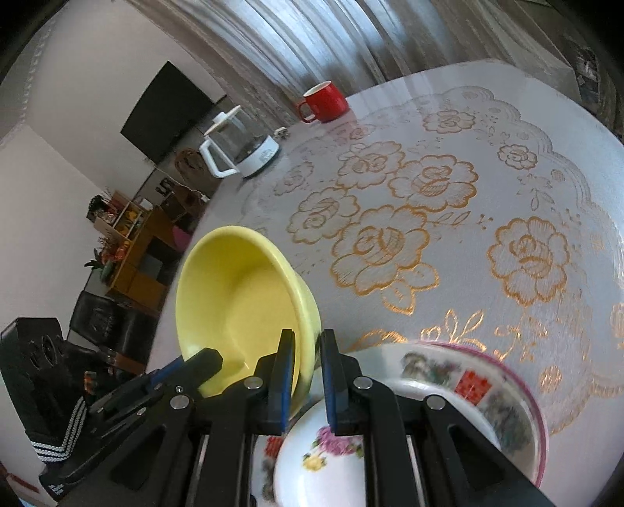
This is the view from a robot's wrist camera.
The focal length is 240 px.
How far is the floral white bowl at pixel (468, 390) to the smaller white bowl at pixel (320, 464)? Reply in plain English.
That's roughly 11.9 cm.
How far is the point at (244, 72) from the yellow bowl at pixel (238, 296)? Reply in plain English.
That's roughly 180.7 cm.
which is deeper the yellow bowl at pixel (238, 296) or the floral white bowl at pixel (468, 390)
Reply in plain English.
Farther: the yellow bowl
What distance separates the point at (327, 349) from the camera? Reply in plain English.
I'd say 9.4 cm.
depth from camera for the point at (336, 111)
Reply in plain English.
I'd say 47.5 cm.
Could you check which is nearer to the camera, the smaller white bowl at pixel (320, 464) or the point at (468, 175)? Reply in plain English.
The smaller white bowl at pixel (320, 464) is the nearer one.
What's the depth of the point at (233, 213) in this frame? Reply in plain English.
Roughly 50.3 cm.
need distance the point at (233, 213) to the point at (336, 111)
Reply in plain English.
Roughly 34.4 cm in a straight line.
